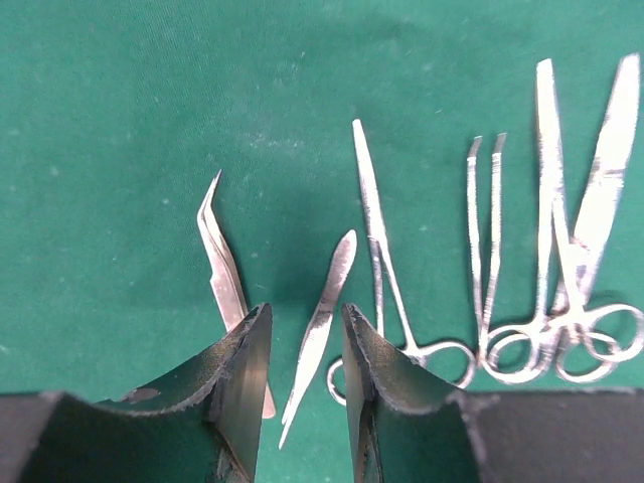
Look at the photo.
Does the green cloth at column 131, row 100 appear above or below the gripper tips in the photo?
In the photo, the green cloth at column 131, row 100 is above the gripper tips.
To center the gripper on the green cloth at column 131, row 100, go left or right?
Easy: left.
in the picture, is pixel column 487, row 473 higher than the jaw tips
No.
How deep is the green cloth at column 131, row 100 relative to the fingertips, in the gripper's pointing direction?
Looks like 4.1 centimeters.
